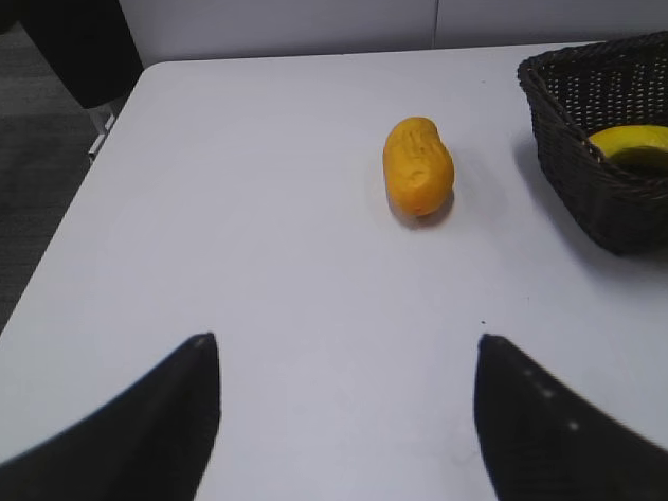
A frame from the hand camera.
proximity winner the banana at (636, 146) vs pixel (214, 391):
pixel (214, 391)
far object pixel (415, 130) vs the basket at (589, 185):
pixel (415, 130)
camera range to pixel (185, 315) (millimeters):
433
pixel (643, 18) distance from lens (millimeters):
661
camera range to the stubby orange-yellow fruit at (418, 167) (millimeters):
447
